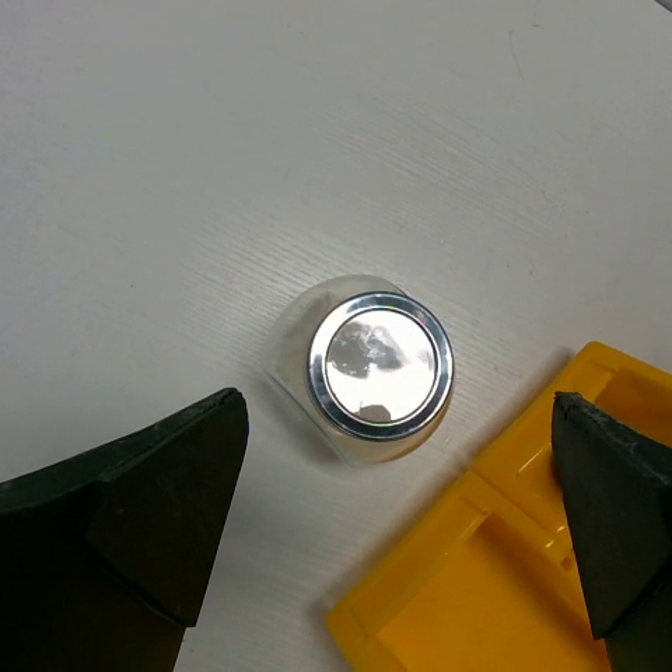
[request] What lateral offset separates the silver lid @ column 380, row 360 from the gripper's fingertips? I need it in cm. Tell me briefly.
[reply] Roughly 1.2 cm to the left.
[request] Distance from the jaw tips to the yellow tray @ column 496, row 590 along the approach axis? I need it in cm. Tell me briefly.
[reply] 1.9 cm forward.
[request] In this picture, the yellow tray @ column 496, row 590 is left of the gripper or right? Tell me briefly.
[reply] Right!
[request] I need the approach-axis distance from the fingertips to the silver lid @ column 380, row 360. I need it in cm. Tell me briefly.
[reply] About 7.0 cm along the axis.
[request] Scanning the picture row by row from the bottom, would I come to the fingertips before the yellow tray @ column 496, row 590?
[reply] No.
